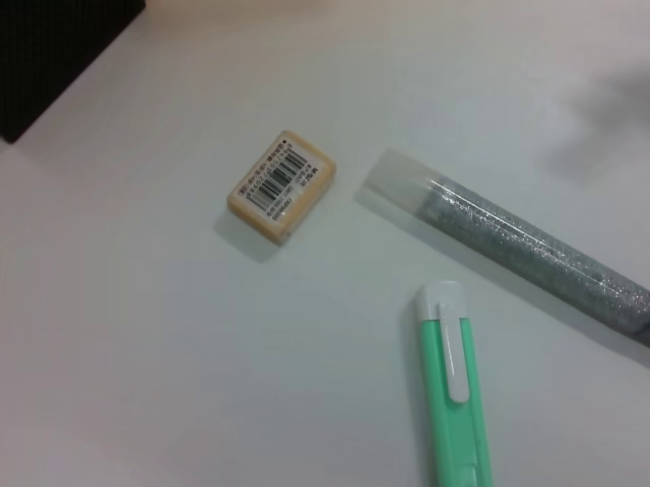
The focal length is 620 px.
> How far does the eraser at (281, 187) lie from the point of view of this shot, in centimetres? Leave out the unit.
20.3
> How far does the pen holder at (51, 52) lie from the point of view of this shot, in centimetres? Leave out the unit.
20.4
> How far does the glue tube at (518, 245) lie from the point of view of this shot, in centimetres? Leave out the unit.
20.3
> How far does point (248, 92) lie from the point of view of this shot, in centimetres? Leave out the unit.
22.6
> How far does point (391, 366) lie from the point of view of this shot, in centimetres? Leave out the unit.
20.0
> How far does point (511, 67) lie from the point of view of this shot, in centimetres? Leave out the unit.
23.4
